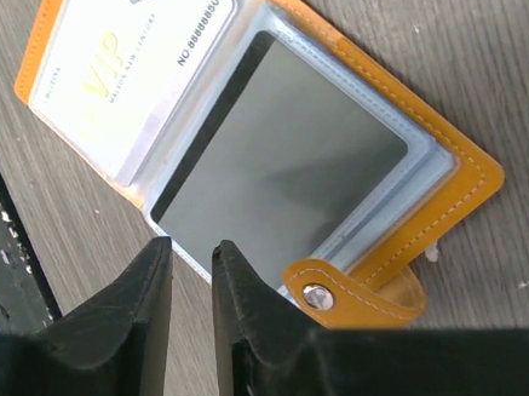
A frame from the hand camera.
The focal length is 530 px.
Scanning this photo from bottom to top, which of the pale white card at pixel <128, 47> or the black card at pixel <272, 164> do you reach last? the pale white card
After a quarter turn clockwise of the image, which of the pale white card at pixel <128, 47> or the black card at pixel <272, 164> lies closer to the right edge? the pale white card
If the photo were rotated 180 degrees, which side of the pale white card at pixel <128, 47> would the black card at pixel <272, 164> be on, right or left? left
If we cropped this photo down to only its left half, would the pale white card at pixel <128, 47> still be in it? yes
